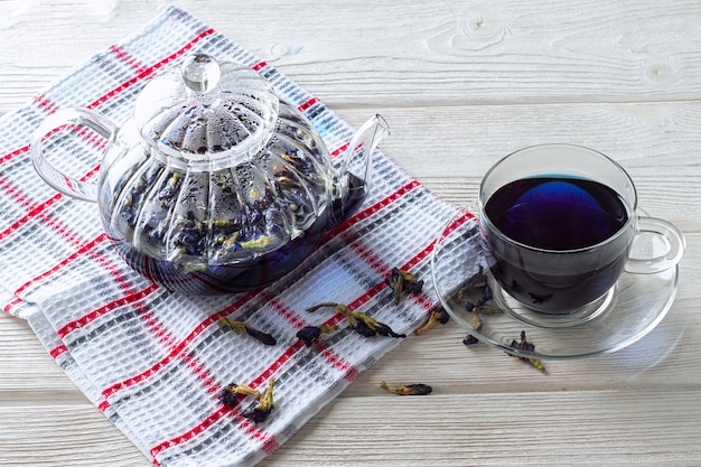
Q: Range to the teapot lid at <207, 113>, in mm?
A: I'd estimate 829 millimetres.
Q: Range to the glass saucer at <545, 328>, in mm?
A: I'd estimate 837 millimetres.
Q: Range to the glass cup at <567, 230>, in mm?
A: I'd estimate 824 millimetres.
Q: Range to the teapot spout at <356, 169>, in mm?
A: I'd estimate 909 millimetres.
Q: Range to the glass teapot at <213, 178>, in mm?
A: I'd estimate 841 millimetres.
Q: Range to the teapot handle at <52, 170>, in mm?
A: I'd estimate 857 millimetres.
